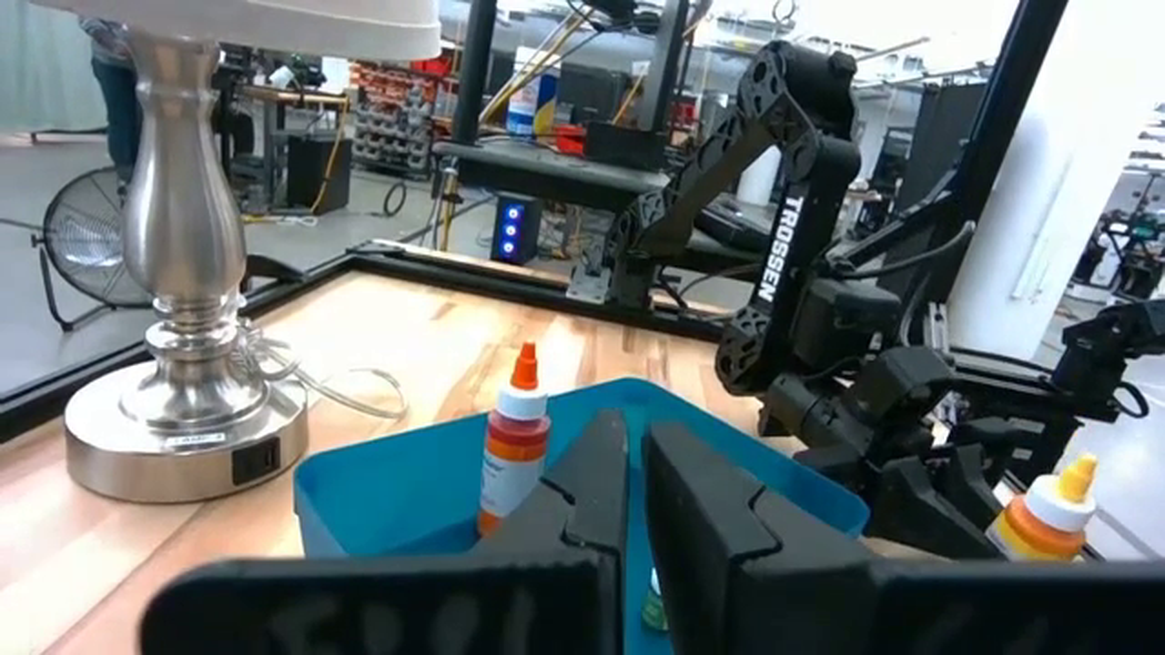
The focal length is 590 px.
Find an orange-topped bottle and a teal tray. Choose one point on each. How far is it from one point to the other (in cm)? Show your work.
Orange-topped bottle: at (516, 424), depth ≈ 32.5 cm
Teal tray: at (386, 490), depth ≈ 31.8 cm
Difference across the image ≈ 7.7 cm
Depth difference = 32.5 - 31.8 = 0.7 cm
Distance = √(difference across the image² + depth difference²) = √(7.7² + 0.7²) = 7.7 cm
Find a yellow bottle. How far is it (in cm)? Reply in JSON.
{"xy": [1038, 528], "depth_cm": 31.3}
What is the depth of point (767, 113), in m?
0.520
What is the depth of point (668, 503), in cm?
8.5
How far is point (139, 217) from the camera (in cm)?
33.3
